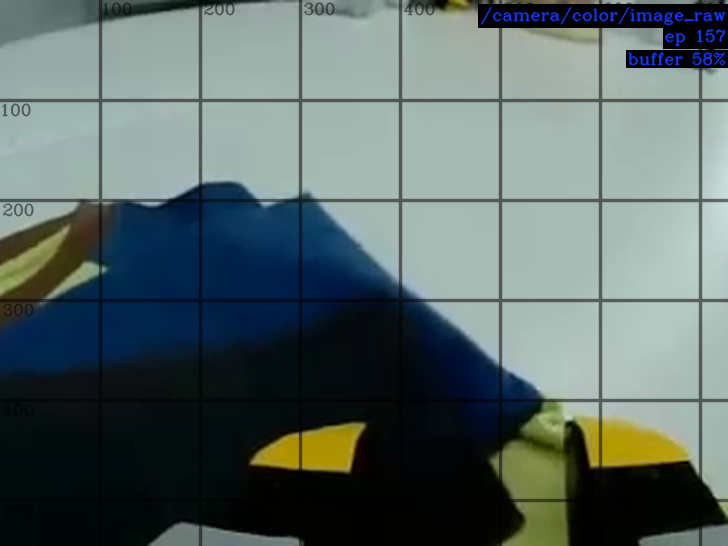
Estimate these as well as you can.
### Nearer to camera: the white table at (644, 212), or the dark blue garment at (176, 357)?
In this photo, of the white table at (644, 212) and the dark blue garment at (176, 357), the one closer to the camera is the dark blue garment.

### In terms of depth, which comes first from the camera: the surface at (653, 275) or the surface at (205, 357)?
From the camera's viewpoint, the closer of the surface at (653, 275) and the surface at (205, 357) is the surface at (205, 357).

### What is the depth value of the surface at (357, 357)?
The surface at (357, 357) sits 14.5 cm from the camera.

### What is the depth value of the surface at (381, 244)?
Looking through the camera, the surface at (381, 244) is about 21.0 cm away.

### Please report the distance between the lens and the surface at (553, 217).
The surface at (553, 217) is at a depth of 23.6 cm.

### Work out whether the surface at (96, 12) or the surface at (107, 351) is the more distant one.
Between the surface at (107, 351) and the surface at (96, 12), the one that lies farther from the camera is the surface at (96, 12).

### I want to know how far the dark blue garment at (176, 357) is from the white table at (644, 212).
Going straight from the dark blue garment at (176, 357) to the white table at (644, 212) covers 25.5 cm.

